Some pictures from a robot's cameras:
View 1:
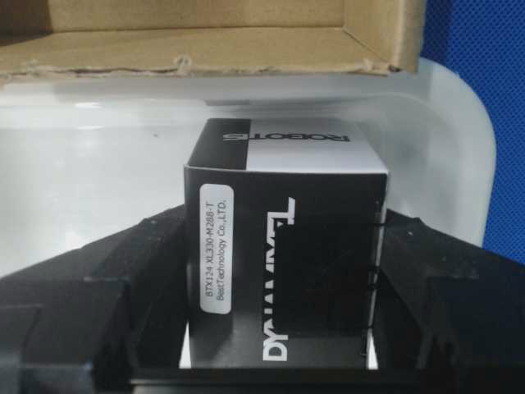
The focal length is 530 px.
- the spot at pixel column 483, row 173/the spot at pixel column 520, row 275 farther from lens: the spot at pixel column 483, row 173
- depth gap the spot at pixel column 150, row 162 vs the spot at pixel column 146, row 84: 4.3 cm
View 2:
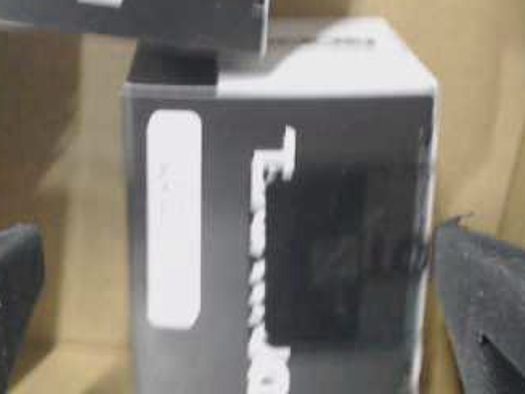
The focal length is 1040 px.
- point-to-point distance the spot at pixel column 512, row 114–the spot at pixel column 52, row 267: 9.9 cm
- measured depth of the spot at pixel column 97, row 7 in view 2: 14.8 cm
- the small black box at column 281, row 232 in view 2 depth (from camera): 16.3 cm
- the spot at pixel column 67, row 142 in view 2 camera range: 20.9 cm
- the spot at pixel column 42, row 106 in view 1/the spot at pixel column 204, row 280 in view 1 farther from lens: the spot at pixel column 42, row 106 in view 1
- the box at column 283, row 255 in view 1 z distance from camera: 12.6 cm
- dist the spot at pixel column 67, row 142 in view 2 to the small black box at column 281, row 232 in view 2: 6.4 cm
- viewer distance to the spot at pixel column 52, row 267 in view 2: 21.7 cm
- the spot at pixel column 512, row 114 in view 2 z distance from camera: 21.3 cm
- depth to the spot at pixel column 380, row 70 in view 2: 16.5 cm
